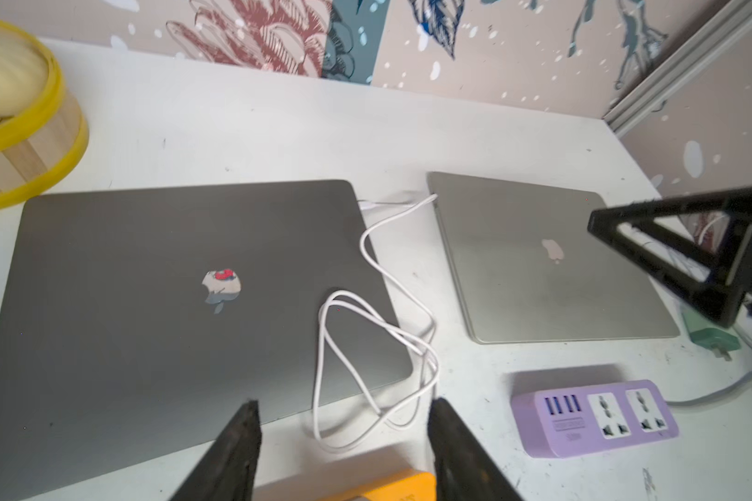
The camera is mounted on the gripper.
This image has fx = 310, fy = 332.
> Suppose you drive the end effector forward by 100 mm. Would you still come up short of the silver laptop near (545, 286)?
Yes
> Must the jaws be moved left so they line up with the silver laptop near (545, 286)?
No
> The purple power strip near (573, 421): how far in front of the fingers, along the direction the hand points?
Around 11.3 cm forward.
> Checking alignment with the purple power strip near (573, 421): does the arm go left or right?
Right, judging by the image.
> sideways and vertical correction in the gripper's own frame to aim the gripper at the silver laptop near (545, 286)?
Aligning the claw with the silver laptop near (545, 286) in the end effector's frame takes 24.1 cm right and 12.6 cm down.
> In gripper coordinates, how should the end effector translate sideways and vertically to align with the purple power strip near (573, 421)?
It's 20.4 cm right and 17.1 cm down in the gripper's frame.
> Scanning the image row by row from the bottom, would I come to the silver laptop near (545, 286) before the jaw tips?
No.
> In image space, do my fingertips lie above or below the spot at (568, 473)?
The fingertips appear above the spot at (568, 473) in the image.
